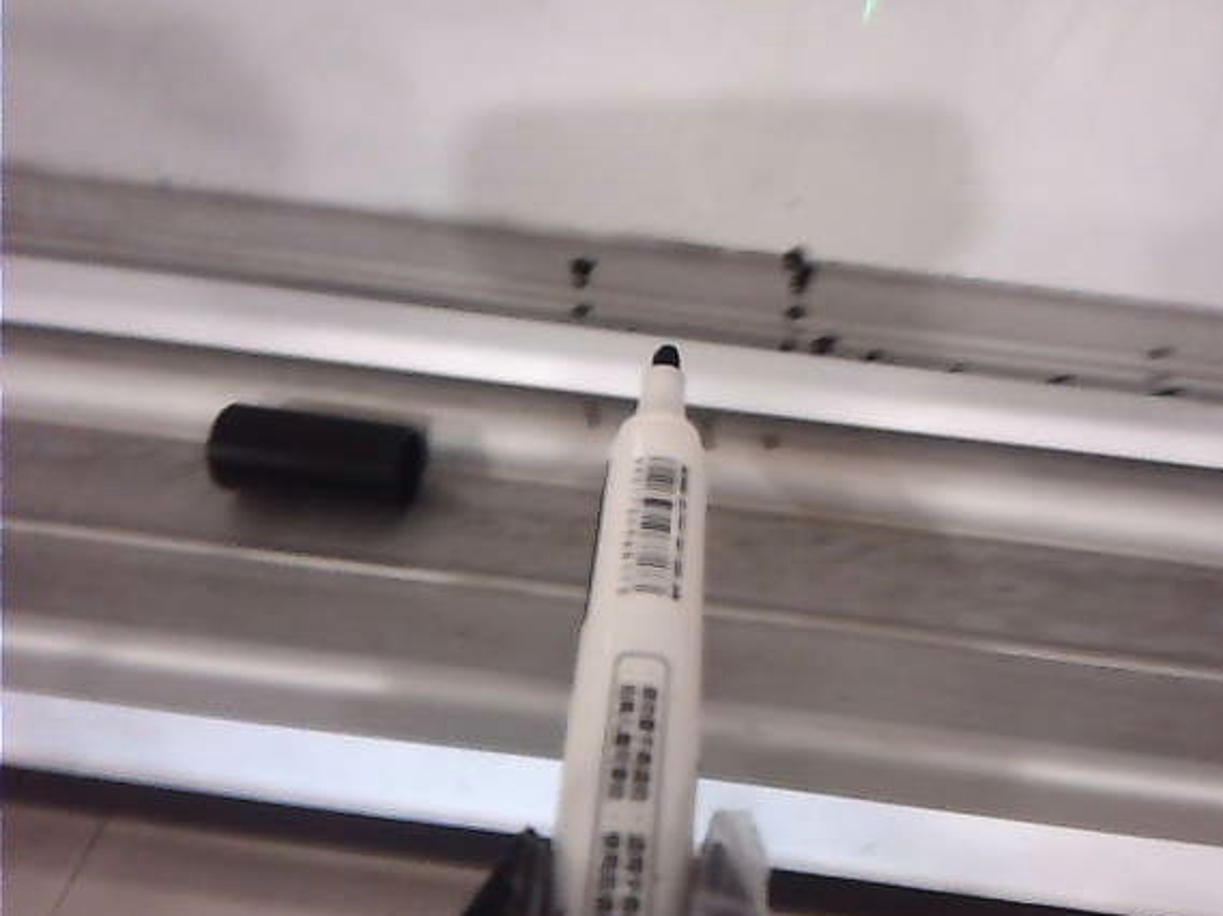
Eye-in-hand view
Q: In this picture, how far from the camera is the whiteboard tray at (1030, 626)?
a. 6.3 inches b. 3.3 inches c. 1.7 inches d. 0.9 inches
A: a
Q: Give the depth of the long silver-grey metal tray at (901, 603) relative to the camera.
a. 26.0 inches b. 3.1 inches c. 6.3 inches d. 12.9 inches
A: c
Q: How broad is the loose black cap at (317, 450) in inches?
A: 0.6 inches
